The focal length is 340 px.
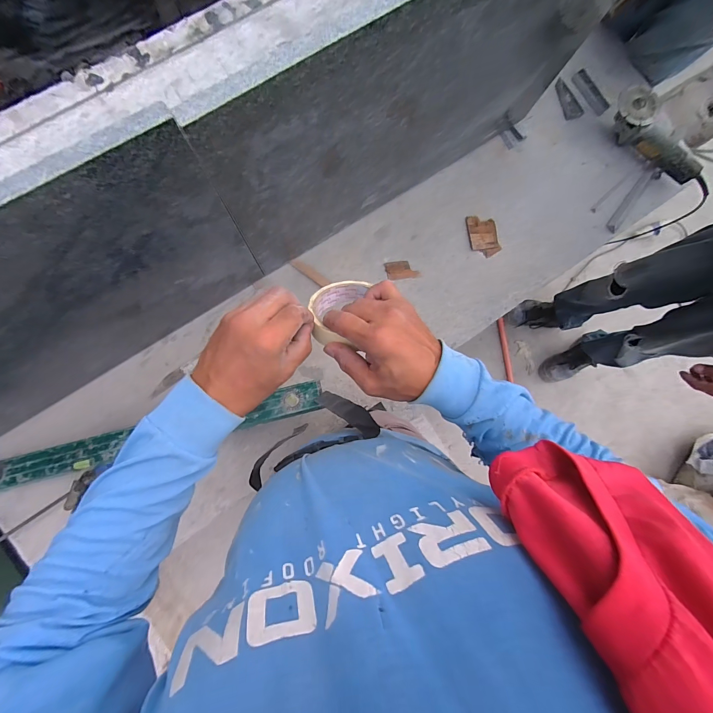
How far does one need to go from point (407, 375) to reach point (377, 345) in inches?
1.52

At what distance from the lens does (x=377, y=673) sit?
0.155 metres

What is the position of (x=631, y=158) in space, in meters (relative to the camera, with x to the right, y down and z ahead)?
(0.774, -0.555, 0.958)

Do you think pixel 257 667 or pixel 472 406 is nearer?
pixel 257 667

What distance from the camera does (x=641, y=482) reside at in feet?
0.763

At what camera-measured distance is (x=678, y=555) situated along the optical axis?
165 mm

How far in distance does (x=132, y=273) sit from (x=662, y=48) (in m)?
1.408

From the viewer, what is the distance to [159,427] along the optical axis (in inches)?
10.68

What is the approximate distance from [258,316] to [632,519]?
10.93 inches

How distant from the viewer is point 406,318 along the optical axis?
0.304 metres

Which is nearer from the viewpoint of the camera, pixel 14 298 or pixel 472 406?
pixel 472 406

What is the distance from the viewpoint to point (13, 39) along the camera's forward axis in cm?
127.6

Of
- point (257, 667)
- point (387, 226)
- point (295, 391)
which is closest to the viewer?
point (257, 667)

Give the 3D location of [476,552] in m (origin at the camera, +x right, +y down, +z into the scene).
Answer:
(0.070, 0.115, 0.200)

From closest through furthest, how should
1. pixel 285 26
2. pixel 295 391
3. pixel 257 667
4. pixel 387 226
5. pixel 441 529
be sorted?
pixel 257 667, pixel 441 529, pixel 285 26, pixel 295 391, pixel 387 226

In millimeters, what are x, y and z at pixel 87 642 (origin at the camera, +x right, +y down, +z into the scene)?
(-183, 195, 232)

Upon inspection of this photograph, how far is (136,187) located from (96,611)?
0.380 meters

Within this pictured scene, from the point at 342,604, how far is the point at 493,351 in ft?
4.799

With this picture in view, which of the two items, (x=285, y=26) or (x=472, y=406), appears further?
(x=285, y=26)

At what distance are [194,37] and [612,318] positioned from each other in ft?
5.558

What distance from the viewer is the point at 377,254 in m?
0.860

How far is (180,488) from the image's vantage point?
274 mm

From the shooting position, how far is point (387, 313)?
0.299m
